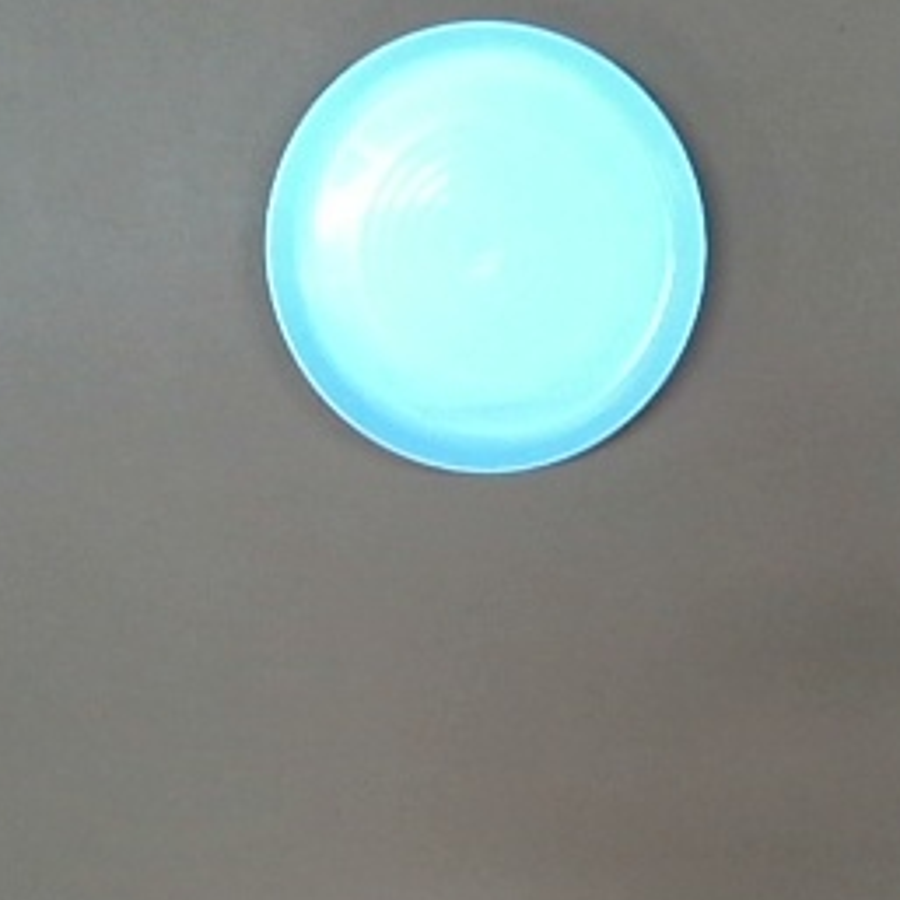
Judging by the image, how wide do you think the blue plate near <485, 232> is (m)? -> 0.185
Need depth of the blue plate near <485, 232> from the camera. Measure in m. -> 0.580
